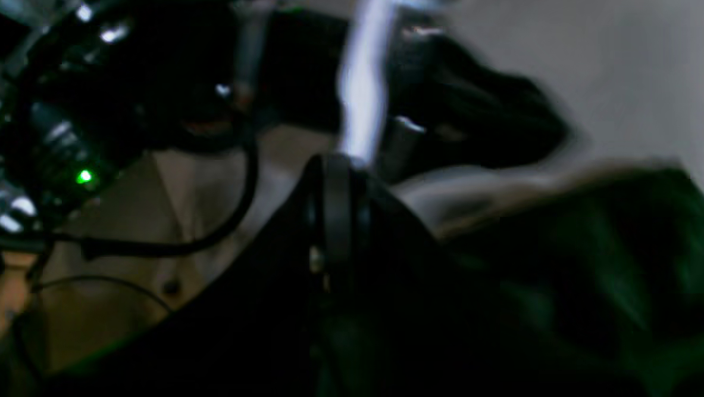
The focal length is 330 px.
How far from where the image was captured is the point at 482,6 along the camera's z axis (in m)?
0.245

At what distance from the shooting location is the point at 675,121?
0.583 ft

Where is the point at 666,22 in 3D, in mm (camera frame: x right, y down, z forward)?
(187, -105, 194)

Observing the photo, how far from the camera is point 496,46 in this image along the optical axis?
0.757 feet

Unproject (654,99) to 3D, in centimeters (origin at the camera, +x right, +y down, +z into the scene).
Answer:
(17.1, -5.6, 18.5)

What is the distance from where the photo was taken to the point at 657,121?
0.181m

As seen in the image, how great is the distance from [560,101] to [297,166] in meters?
0.189

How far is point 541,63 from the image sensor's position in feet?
0.706

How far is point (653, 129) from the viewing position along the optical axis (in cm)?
18.0

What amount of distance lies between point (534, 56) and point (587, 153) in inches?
2.98

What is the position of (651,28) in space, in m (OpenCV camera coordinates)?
(0.180, -0.102, 0.196)

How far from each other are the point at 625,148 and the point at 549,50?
8.0 cm

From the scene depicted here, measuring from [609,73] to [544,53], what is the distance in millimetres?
39

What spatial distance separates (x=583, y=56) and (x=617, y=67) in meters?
0.020

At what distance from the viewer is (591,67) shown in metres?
0.203

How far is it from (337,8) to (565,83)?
20.5 centimetres

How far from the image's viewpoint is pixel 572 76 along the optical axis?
0.673 ft

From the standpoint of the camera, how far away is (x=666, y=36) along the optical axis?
0.192 metres
